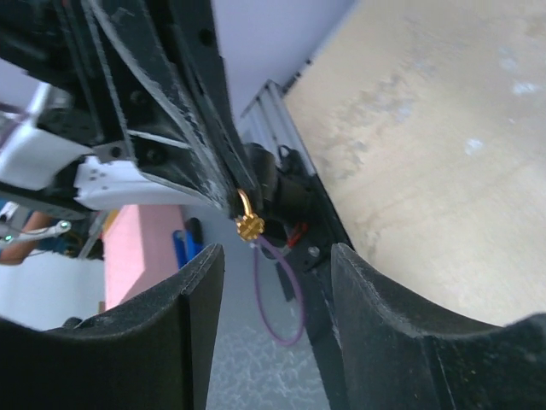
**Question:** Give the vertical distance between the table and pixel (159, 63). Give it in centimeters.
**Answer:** Around 32.8 cm

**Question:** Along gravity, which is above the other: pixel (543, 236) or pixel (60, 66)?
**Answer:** Pixel (60, 66)

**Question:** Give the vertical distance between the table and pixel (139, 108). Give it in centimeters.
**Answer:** Around 32.2 cm

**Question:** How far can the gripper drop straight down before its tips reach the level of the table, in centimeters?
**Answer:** Around 27.4 cm

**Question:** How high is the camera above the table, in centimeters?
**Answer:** Around 36.9 cm

